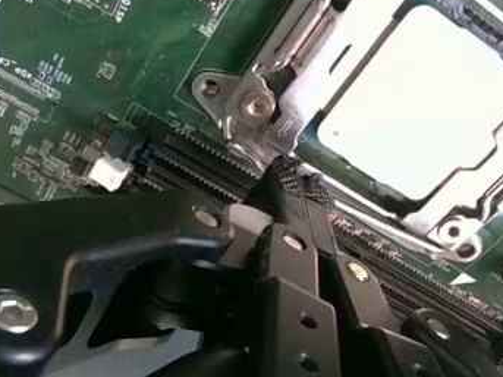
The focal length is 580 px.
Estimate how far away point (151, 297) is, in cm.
10.7
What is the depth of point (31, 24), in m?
0.15
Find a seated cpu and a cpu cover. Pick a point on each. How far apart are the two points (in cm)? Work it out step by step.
Seated cpu: at (427, 97), depth ≈ 14.6 cm
Cpu cover: at (361, 2), depth ≈ 13.5 cm
Gap in the image plane ≈ 2.7 cm
Depth gap = 14.6 - 13.5 = 1.1 cm
Total distance = sqrt(gap in the image plane^2 + depth gap^2) = sqrt(2.7^2 + 1.1^2) = 2.9 cm
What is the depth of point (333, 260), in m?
0.12
